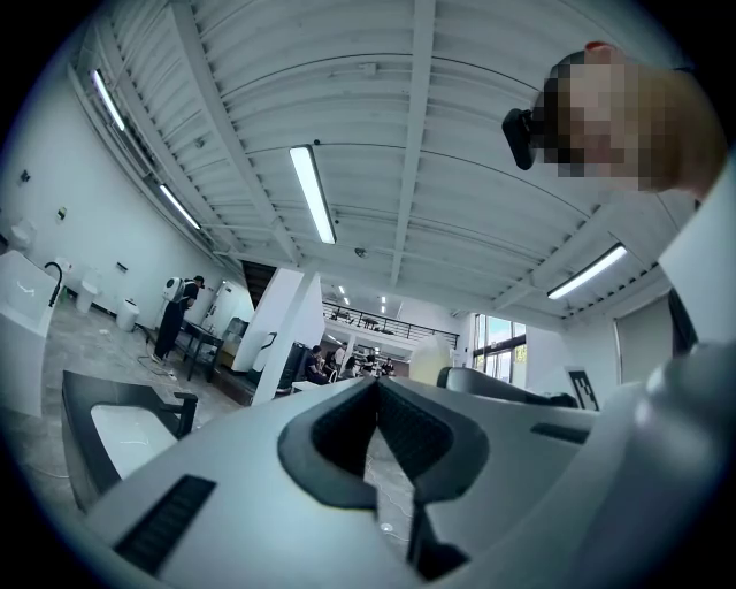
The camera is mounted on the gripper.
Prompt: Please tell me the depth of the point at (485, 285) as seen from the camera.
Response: 2510mm

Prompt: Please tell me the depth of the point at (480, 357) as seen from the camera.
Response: 5709mm

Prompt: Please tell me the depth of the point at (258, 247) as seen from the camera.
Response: 3386mm

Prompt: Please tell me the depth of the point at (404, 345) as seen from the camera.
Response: 5103mm

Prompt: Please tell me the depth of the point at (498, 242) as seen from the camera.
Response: 1710mm

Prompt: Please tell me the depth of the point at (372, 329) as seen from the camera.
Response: 5280mm

